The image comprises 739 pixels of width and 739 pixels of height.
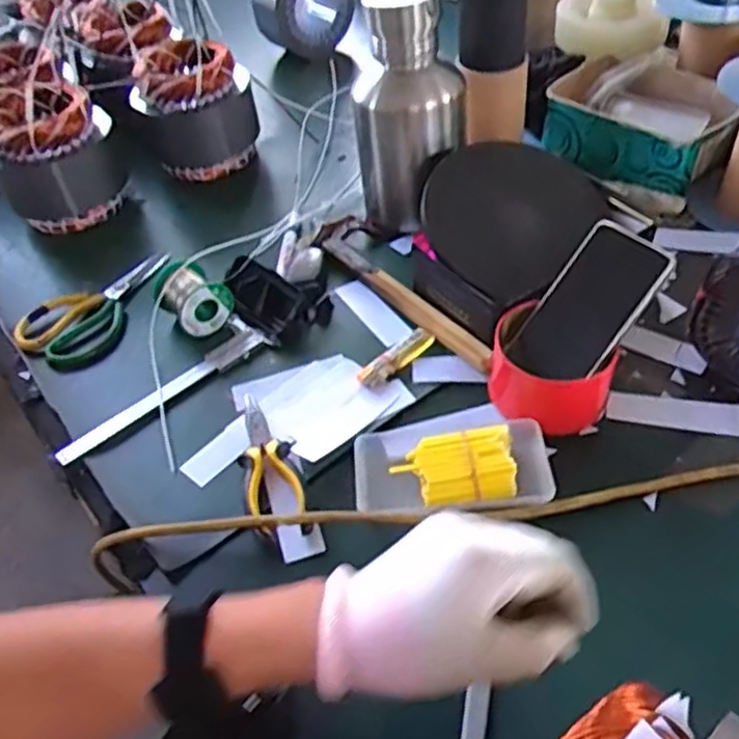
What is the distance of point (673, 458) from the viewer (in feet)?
1.977

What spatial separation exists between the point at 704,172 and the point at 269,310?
1.793 feet

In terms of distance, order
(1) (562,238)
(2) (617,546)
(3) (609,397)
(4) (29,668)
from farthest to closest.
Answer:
(1) (562,238) > (3) (609,397) > (2) (617,546) > (4) (29,668)

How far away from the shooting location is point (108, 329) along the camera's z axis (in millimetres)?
790

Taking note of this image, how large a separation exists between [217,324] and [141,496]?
0.216 meters

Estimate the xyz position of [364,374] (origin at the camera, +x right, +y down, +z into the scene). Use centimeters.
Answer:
(-0.4, 0.5, 68.5)

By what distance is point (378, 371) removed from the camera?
0.686 metres

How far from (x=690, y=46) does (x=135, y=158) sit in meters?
0.750

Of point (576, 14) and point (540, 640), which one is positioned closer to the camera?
point (540, 640)

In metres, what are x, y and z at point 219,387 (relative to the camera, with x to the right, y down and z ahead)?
(-0.146, 0.018, 0.706)

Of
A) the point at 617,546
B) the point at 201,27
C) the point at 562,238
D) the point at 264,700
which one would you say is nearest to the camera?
the point at 264,700

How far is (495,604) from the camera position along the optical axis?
0.351 m

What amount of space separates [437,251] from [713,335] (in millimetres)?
274

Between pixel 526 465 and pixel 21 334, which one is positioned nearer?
pixel 526 465

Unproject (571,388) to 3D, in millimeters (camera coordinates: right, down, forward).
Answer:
(169, 16, 603)

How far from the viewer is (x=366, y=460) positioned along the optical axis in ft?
2.006

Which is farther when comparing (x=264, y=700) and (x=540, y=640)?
(x=264, y=700)

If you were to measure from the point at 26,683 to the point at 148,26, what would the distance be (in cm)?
96.8

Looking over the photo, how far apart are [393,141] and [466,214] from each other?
5.09 inches

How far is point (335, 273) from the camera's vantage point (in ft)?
2.649

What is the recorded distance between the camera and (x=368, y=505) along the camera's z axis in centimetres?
57.1

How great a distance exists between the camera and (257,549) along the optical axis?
578mm

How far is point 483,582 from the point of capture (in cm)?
34.8
